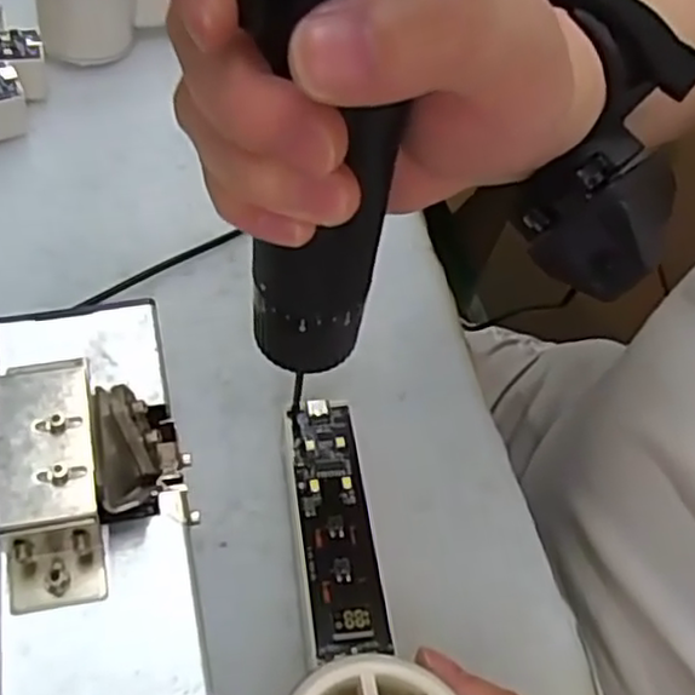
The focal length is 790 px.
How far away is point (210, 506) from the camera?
299 millimetres

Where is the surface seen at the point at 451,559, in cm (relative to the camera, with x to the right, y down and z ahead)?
(3.7, 7.9, 31.0)

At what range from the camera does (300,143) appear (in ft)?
0.509

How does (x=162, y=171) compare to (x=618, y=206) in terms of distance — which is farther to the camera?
(x=162, y=171)

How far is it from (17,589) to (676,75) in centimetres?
23.1

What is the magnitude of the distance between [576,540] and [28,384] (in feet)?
0.712

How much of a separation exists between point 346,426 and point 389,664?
0.284 feet

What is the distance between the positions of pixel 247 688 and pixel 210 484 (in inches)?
2.81

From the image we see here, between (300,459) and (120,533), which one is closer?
(120,533)

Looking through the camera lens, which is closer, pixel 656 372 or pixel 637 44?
pixel 637 44

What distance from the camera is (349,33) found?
0.134m

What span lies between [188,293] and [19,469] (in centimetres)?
15.8

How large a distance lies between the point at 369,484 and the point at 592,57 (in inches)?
6.93

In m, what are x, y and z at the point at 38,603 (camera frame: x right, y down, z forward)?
(-0.080, 0.066, 0.200)

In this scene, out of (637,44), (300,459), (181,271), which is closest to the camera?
(637,44)

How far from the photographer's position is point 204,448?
0.309 metres

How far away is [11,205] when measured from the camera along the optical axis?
35.0 centimetres

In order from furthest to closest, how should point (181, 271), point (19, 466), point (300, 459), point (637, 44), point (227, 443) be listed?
point (181, 271) > point (227, 443) > point (300, 459) > point (637, 44) > point (19, 466)

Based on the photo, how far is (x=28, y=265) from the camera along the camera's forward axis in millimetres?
339

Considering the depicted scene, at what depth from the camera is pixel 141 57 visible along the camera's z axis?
411 mm

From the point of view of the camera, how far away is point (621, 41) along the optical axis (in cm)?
23.1

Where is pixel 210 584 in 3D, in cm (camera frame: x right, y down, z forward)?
(-5.0, 8.4, 28.5)

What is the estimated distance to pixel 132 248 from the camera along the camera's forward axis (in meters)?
0.354
